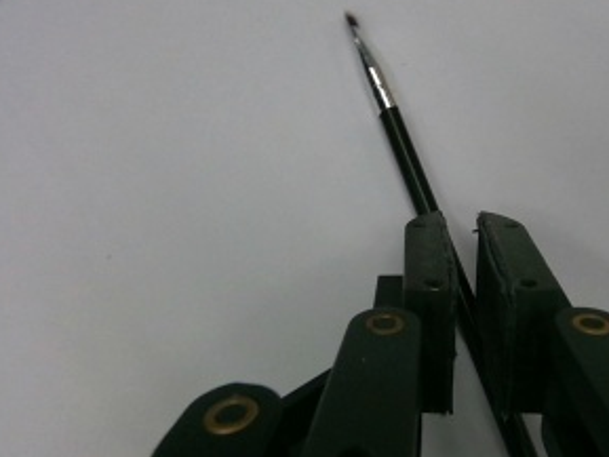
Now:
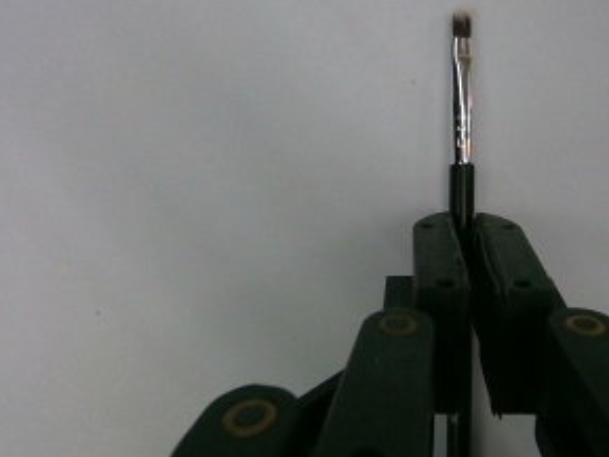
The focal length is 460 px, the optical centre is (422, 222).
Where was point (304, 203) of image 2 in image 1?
[303, 161]
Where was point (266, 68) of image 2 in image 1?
[279, 63]
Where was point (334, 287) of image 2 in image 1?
[327, 231]
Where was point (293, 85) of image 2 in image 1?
[300, 73]
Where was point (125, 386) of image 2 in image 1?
[118, 333]
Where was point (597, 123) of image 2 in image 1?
[556, 89]
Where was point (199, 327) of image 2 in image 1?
[197, 273]
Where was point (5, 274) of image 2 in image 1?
[30, 232]
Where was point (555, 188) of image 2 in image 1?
[525, 140]
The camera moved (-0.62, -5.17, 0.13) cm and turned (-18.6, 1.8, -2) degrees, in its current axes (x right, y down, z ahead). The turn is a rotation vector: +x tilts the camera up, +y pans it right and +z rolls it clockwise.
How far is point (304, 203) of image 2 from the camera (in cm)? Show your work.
In image 1: (303, 161)
Lens distortion: small
Corrected for the turn = (303, 161) rotated by (18.6, -1.8, 2) degrees = (279, -10)
Parallax in y = -10 − 203 = -213 px
Pixels from centre = -10 − 222 = -232 px
Depth = (focal length × move down − pixels from centre × move ahead) ÷ parallax = (460 × (-5.17) − (-232) × 0.13) ÷ (-213) = (-2378.2 − (-30.16)) ÷ (-213) = -2348.04 ÷ (-213) = 11.0 cm
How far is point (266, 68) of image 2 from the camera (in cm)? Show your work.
In image 1: (279, 63)
Lens distortion: small
Corrected for the turn = (279, 63) rotated by (18.6, -1.8, 2) degrees = (243, -143)
Parallax in y = -143 − 68 = -211 px
Pixels from centre = -143 − 222 = -365 px
Depth = (focal length × move down − pixels from centre × move ahead) ÷ parallax = (460 × (-5.17) − (-365) × 0.13) ÷ (-211) = (-2378.2 − (-47.45)) ÷ (-211) = -2330.75 ÷ (-211) = 11.0 cm
